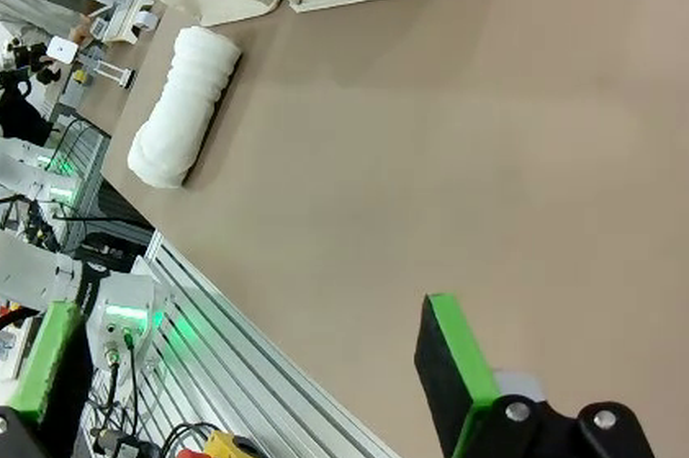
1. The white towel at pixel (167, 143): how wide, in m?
Approx. 0.070 metres
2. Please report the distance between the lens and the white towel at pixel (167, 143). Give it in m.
Approx. 0.731 metres
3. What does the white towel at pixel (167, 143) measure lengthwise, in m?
Approx. 0.207 metres
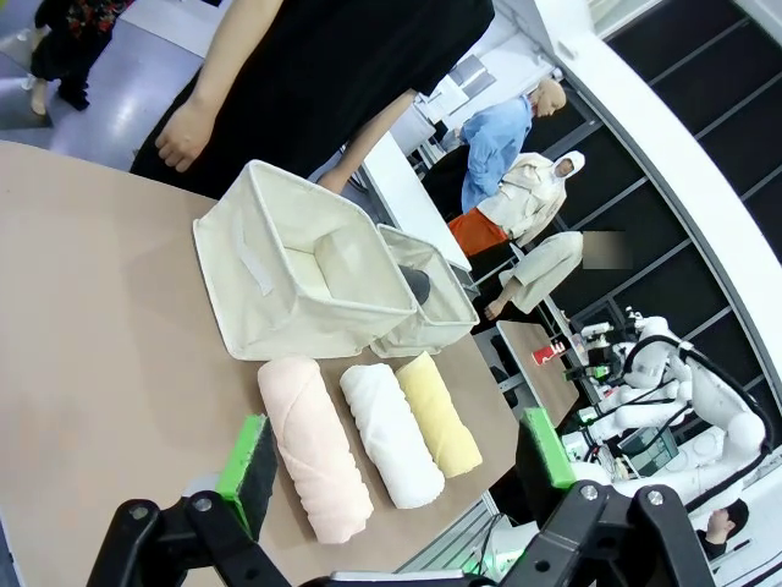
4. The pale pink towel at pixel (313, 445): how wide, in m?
Approx. 0.072 metres
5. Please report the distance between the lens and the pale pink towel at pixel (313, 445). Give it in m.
Approx. 0.452 metres
